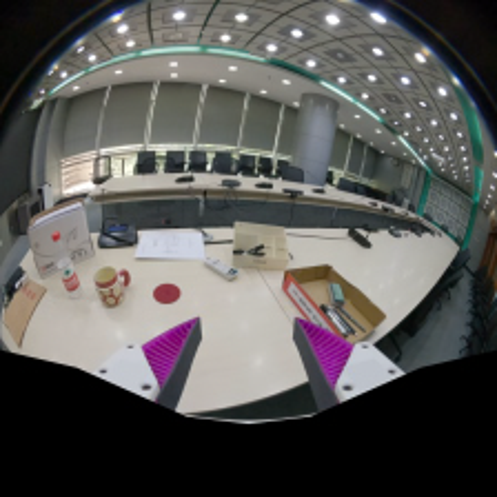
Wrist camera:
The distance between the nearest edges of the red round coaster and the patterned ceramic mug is 8.4 centimetres.
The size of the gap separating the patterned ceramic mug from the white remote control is 28.5 centimetres.
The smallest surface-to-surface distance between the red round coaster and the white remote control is 15.2 centimetres.
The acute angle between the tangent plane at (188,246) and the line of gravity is 89°.
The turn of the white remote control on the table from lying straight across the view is 33°.
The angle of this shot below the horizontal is 29°.
